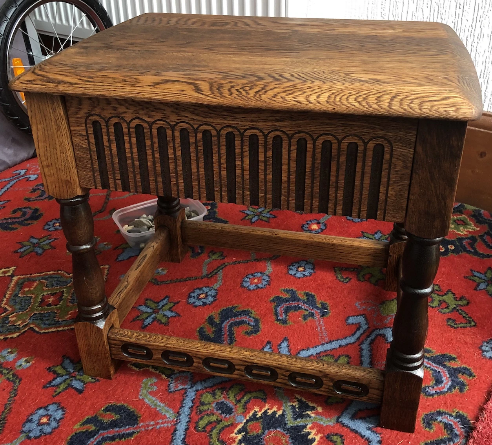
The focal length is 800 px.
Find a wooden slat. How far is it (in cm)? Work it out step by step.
Position in the image: (243, 134)
Edges: (73, 136), (410, 166)
Apparent span = √((410 - 73)² + (166 - 136)²) = 338 px
Real span ≈ 35.6 cm
Depth = focal length · real span / apparent span = 800 · 35.6 / 338 = 84.3 cm
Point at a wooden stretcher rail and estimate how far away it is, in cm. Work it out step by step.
Position in the image: (247, 365)
Edges: (108, 339), (381, 386)
Apparent span = √((381 - 108)² + (386 - 339)²) = 277 px
Real span ≈ 33.2 cm
Depth = focal length · real span / apparent span = 800 · 33.2 / 277 = 95.9 cm
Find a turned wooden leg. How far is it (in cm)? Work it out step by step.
Position in the image: (409, 334)
Edges: (395, 429), (423, 239)
Apparent span = √((423 - 395)² + (429 - 239)²) = 192 px
Real span ≈ 21.5 cm
Depth = focal length · real span / apparent span = 800 · 21.5 / 192 = 89.6 cm
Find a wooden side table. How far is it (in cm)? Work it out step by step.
Position in the image: (259, 155)
Edges: (35, 141), (452, 189)
Apparent span = √((452 - 35)² + (189 - 141)²) = 420 px
Real span ≈ 45.3 cm
Depth = focal length · real span / apparent span = 800 · 45.3 / 420 = 86.3 cm
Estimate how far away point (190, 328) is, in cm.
109.2
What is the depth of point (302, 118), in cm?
81.2
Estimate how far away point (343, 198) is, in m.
0.841
